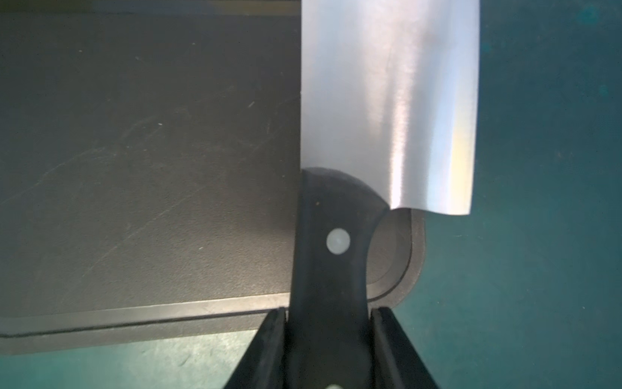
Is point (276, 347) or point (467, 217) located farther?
point (467, 217)

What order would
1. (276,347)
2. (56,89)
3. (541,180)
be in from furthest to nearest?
(541,180), (56,89), (276,347)

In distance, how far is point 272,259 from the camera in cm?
16.9

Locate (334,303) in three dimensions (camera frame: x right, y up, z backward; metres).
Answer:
(0.007, -0.031, -0.077)

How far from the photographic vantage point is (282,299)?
0.556ft

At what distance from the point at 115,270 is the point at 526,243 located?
283 millimetres

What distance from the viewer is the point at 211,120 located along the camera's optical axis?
0.17 metres

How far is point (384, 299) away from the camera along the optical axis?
0.17 metres

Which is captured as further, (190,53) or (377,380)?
(190,53)

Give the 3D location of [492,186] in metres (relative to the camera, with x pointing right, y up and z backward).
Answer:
(0.132, 0.006, -0.179)

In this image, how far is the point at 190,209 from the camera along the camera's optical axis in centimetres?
16.5

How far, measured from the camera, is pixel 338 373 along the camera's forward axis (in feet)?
0.23

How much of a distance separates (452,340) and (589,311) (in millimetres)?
111

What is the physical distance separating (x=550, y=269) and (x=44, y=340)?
1.130 ft

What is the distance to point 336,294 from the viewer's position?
0.08 m

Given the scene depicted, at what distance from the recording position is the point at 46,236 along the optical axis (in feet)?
0.52

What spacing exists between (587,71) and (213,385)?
13.47 inches

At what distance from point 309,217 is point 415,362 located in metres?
0.05

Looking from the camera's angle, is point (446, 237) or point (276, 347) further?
point (446, 237)

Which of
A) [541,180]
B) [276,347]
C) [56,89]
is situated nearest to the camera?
[276,347]

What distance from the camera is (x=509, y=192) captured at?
0.18 metres

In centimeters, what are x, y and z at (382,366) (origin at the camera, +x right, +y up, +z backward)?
(2.1, -4.7, -7.4)

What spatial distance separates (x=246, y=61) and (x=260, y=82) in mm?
16
